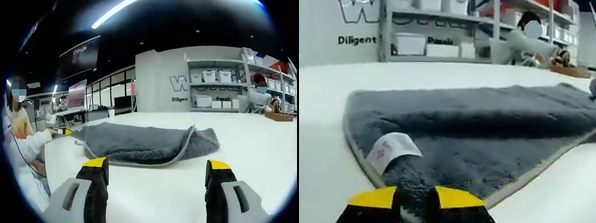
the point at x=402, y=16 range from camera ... 2.5 m
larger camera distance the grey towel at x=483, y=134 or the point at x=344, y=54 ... the point at x=344, y=54
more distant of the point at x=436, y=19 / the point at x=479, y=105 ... the point at x=436, y=19
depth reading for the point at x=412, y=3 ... 2.1 m
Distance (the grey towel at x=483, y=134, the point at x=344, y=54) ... 2.6 m
